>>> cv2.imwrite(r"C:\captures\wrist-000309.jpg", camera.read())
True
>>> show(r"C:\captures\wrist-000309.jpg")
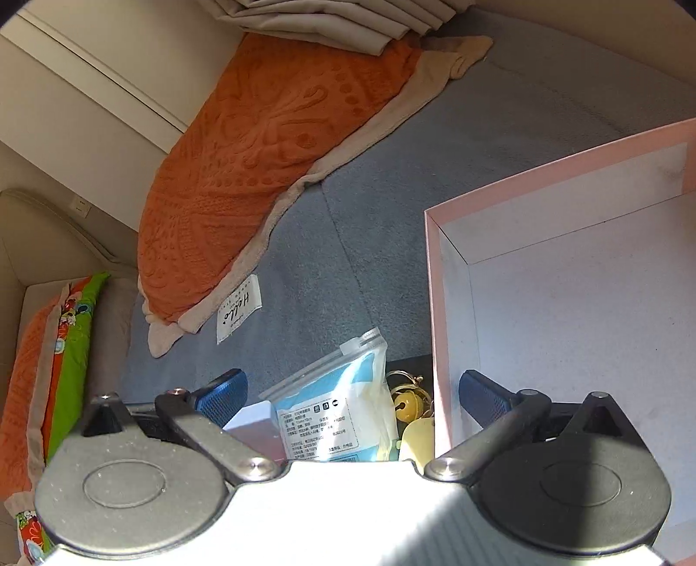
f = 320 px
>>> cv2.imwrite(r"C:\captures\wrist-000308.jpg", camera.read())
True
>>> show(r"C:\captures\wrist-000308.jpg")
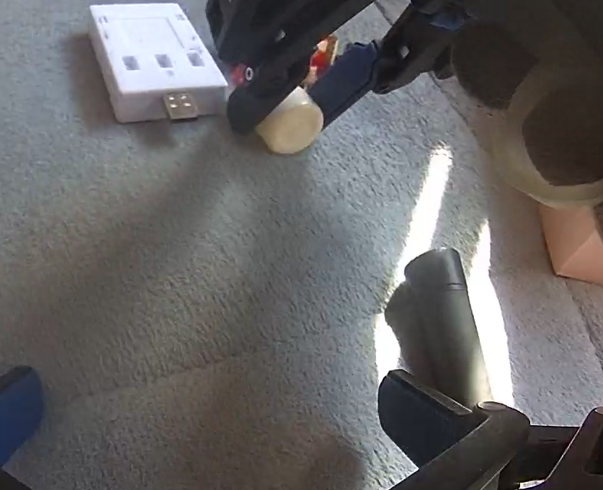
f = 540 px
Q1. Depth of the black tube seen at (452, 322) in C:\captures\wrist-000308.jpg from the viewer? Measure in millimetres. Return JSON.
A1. {"answer_mm": 186}

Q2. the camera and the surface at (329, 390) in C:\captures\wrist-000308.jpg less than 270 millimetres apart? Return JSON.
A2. {"answer": true}

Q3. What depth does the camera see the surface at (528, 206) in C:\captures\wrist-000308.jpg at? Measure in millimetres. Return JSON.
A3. {"answer_mm": 248}

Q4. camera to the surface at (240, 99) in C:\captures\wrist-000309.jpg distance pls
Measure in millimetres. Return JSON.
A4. {"answer_mm": 428}

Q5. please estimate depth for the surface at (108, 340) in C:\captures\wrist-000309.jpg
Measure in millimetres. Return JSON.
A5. {"answer_mm": 813}

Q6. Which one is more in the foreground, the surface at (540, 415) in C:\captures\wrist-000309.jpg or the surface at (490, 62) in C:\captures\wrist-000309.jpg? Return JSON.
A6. {"answer": "surface at (540, 415) in C:\\captures\\wrist-000309.jpg"}

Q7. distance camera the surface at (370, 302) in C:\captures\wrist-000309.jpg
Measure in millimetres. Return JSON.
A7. {"answer_mm": 246}

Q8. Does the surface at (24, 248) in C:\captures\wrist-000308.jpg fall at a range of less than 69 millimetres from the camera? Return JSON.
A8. {"answer": false}

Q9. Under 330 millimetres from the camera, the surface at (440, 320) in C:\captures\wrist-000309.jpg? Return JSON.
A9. {"answer": true}

